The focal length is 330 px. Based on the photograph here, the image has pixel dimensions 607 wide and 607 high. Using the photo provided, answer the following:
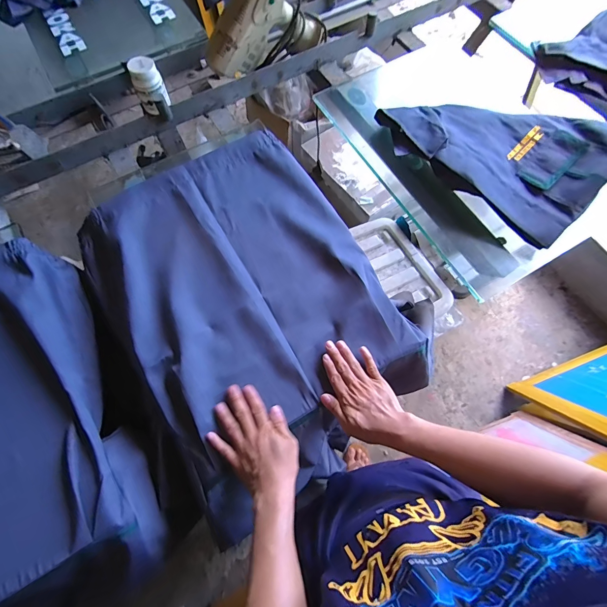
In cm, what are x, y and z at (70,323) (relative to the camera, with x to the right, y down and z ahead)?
(-44.5, 3.8, 62.7)

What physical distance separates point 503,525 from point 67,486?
579 mm

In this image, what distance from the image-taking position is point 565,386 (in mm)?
1237

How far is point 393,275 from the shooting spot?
113.8cm

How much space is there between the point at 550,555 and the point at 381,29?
3.646 ft

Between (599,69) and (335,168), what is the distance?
2.942 ft

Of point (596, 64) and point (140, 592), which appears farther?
point (140, 592)

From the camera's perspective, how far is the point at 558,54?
793 mm

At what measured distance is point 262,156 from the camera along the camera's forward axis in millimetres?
712

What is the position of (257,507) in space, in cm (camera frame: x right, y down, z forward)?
(-6.1, 27.6, 44.3)

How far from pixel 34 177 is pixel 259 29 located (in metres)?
0.599

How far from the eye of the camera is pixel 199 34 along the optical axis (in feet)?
2.866

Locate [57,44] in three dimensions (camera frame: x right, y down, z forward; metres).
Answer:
(-0.655, -0.691, 0.876)

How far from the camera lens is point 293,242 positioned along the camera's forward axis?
0.642 meters

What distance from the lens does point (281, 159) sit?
2.327 ft

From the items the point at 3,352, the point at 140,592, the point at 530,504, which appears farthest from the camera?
the point at 140,592

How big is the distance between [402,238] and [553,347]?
961mm

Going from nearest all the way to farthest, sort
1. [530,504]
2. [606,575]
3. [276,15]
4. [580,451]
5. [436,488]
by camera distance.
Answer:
[606,575] < [530,504] < [436,488] < [276,15] < [580,451]

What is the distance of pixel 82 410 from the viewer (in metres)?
0.538

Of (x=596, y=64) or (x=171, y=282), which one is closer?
(x=171, y=282)

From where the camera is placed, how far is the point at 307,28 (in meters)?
0.809

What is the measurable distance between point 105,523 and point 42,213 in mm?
2007

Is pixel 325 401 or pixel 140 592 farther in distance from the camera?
pixel 140 592
